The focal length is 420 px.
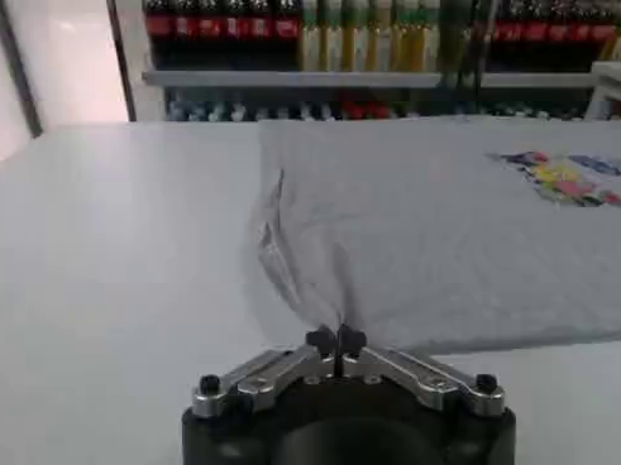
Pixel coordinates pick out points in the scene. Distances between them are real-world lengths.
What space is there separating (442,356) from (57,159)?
42.8cm

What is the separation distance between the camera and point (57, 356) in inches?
8.32

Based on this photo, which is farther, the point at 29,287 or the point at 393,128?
the point at 393,128

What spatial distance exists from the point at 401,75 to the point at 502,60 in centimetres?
33.9

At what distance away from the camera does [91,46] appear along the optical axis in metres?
1.748

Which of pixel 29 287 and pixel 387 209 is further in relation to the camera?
pixel 387 209

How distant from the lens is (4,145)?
1.921m

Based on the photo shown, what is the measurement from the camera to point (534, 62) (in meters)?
1.337

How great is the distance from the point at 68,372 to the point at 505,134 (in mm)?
552

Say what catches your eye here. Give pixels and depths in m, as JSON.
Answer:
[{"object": "cloth", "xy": [473, 241], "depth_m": 0.320}]

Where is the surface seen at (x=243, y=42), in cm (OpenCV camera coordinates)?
(-19.5, -55.3, 121.6)

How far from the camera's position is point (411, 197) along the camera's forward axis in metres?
0.382

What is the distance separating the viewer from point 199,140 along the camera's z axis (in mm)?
497

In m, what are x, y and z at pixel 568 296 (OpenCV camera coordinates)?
(0.165, 0.041, 0.264)

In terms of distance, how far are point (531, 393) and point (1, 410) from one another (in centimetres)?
24.6

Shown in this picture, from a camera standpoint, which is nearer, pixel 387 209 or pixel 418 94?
pixel 387 209

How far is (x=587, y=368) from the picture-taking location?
0.214 m

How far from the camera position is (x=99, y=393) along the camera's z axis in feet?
0.635
